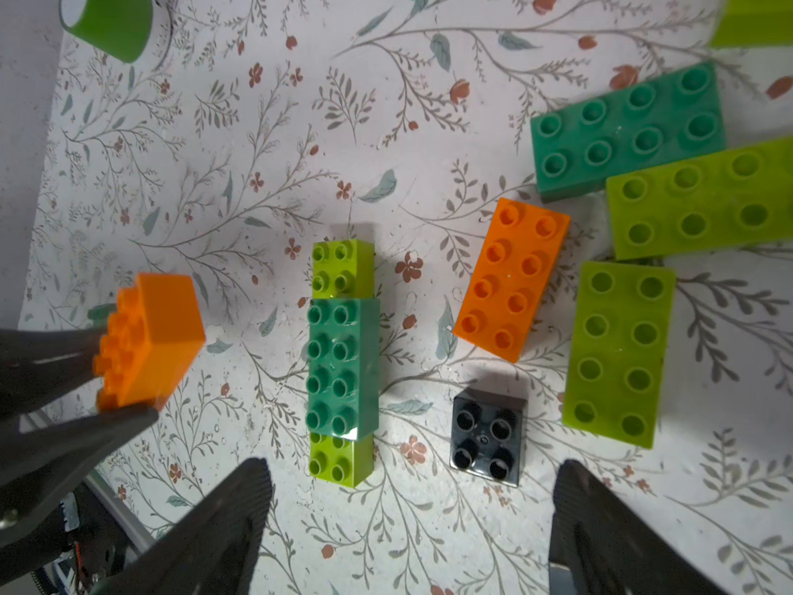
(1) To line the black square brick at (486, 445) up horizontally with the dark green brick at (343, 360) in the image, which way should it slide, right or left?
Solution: Left.
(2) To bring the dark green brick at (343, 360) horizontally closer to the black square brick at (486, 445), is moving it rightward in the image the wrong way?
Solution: No.
